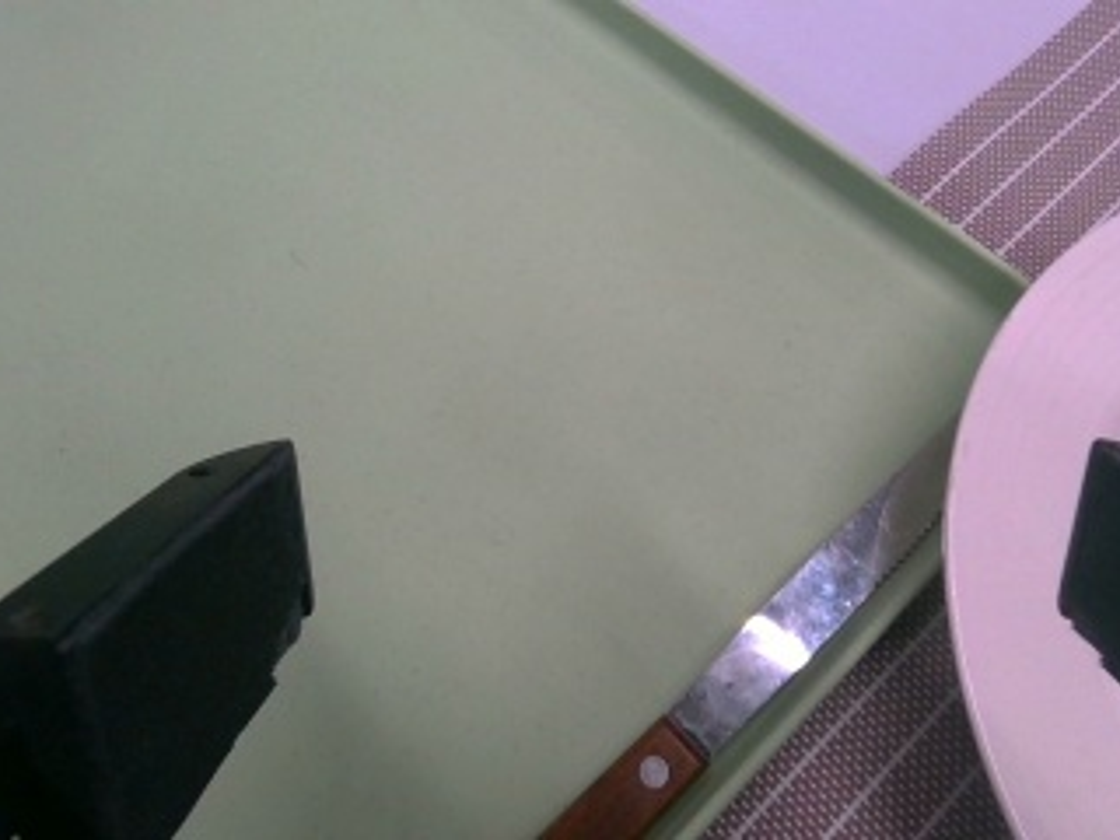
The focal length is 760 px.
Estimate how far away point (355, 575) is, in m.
0.18
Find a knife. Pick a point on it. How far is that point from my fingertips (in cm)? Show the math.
Where the fingertips would meet: at (671, 463), depth ≈ 11.2 cm
Knife: at (845, 568), depth ≈ 17.5 cm
Forward = object depth − fingertip depth = 17.5 − 11.2 = 6.3 cm
Right of the fingertips ≈ 4.5 cm
Down from the fingertips ≈ 2.8 cm
Total distance = √(forward² + right² + down²) = √(6.3² + 4.5² + 2.8²) = 8.2 cm
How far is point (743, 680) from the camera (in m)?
0.17
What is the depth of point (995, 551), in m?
0.15
